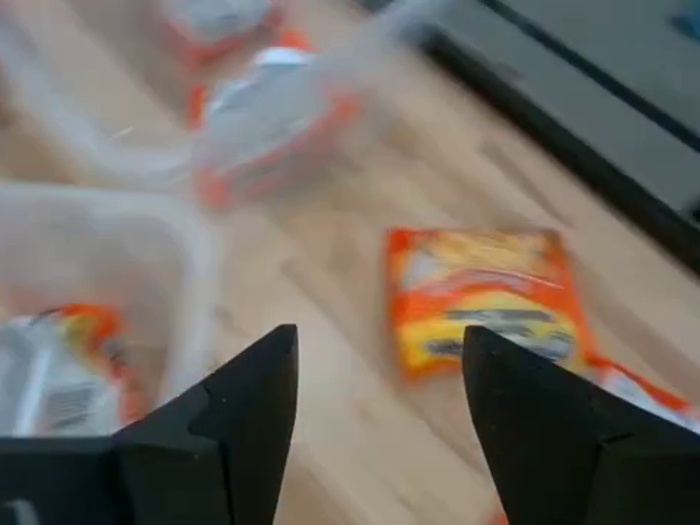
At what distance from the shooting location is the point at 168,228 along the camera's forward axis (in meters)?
0.19

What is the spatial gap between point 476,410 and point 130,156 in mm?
362

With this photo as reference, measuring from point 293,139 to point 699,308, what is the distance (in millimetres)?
328

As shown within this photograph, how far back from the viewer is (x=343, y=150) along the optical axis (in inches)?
15.60

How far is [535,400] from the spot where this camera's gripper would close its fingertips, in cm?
4.1

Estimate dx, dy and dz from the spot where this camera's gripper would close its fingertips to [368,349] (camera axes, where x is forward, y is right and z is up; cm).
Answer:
(21.6, 0.6, -4.0)

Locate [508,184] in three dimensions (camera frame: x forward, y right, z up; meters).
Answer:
(0.399, 0.130, 0.064)

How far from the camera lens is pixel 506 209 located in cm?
38.8

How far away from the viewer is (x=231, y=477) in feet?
0.20

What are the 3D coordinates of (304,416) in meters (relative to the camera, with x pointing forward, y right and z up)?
(0.302, -0.029, -0.097)

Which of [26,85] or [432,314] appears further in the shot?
[26,85]

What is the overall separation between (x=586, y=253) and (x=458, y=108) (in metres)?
0.17

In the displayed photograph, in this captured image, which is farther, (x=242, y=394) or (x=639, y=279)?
(x=639, y=279)

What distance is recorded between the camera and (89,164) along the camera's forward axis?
1.212 feet

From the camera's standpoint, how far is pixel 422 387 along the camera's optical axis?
31.8 cm

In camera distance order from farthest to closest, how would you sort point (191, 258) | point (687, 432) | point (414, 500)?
point (414, 500), point (191, 258), point (687, 432)

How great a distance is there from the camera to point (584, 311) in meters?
0.35

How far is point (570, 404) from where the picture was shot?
2.76 inches

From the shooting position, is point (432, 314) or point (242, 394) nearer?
point (242, 394)

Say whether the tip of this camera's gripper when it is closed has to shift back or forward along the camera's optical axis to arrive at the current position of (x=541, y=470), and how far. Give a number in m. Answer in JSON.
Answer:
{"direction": "back", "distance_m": 0.035}

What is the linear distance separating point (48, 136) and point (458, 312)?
1.141ft

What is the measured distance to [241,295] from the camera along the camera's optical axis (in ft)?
1.10

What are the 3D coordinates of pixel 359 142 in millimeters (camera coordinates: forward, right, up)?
(403, 8, 101)

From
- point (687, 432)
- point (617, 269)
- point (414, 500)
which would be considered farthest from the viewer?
point (617, 269)

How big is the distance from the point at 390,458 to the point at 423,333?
80 mm

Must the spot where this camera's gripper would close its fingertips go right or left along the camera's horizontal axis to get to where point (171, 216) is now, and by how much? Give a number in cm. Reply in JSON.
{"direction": "left", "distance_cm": 7.9}

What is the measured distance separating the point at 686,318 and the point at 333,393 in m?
0.27
